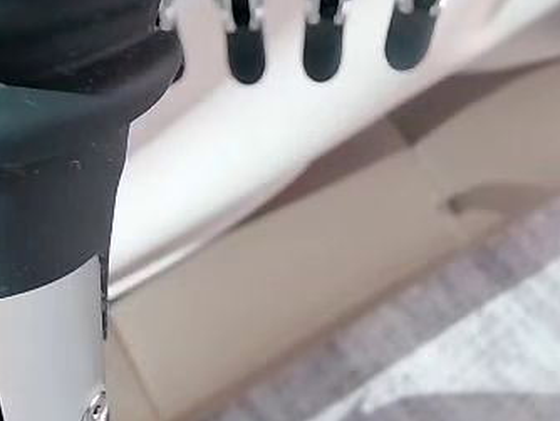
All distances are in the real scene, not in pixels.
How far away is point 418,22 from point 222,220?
0.539ft

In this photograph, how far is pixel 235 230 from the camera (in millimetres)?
308

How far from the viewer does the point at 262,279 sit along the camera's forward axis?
31.0 centimetres

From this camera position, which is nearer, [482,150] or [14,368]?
[14,368]

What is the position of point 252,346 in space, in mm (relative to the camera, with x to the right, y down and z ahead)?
(-16, 79, 307)

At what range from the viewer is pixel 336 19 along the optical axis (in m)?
0.165

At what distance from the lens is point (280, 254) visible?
12.39 inches

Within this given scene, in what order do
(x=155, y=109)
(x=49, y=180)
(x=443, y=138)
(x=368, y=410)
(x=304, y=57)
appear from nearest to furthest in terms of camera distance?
1. (x=49, y=180)
2. (x=304, y=57)
3. (x=155, y=109)
4. (x=443, y=138)
5. (x=368, y=410)

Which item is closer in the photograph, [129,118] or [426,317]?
[129,118]

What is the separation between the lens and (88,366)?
7.4 cm

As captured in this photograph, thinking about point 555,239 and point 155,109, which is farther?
point 555,239

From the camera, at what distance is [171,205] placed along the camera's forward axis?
26.9 cm

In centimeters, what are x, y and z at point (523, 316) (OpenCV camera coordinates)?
(25.6, 11.2, 58.1)

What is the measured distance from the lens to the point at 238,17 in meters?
0.152

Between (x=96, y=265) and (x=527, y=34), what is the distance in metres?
0.351

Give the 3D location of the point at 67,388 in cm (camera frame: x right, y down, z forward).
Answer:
(-3.0, 2.5, 7.2)

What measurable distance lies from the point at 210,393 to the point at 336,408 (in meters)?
0.251

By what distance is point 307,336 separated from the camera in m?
0.322

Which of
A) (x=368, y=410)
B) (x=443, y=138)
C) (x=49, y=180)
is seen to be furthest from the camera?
(x=368, y=410)

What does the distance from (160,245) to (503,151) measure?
23.7 cm

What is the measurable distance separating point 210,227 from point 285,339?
0.269 ft

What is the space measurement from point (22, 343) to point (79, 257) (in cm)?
1.3

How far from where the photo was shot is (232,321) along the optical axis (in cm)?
30.3
